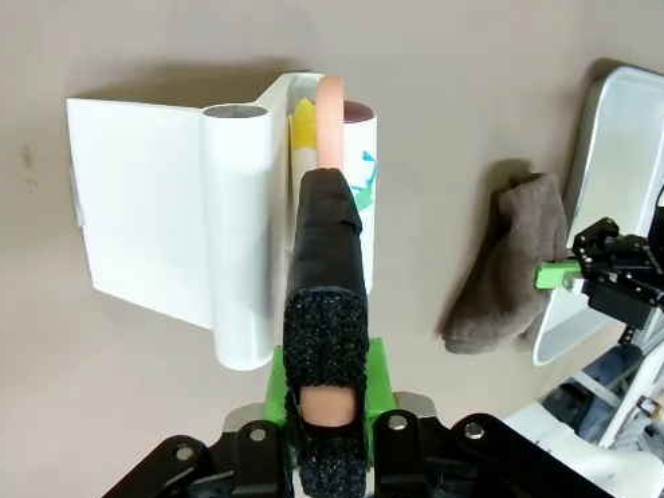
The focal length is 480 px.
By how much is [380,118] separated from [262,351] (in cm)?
17.4

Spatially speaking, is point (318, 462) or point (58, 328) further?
point (58, 328)

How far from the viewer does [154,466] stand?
9.3cm

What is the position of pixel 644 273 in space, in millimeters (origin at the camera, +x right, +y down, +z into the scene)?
(269, 20, 357)

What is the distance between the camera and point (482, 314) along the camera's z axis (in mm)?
417

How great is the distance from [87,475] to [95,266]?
0.177m

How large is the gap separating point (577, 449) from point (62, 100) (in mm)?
930

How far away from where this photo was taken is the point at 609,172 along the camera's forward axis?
0.520 metres

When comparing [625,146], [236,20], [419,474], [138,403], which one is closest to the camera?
[419,474]

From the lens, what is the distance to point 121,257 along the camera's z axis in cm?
22.3

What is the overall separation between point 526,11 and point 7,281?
403 millimetres

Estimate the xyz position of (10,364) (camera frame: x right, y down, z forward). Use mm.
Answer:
(-187, 67, 233)

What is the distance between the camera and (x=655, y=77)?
454 millimetres

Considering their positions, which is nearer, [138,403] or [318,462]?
[318,462]

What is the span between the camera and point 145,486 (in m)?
0.088

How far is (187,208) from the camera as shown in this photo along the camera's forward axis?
0.630 feet

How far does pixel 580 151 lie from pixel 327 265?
0.426 metres

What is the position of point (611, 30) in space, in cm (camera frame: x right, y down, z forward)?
(28.9, -22.6, 40.9)

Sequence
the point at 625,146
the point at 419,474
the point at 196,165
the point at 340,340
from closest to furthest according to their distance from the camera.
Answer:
the point at 419,474, the point at 340,340, the point at 196,165, the point at 625,146

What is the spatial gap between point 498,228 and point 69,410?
1.247 ft

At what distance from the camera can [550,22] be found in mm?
353

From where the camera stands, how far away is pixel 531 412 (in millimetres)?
844

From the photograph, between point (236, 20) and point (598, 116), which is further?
point (598, 116)
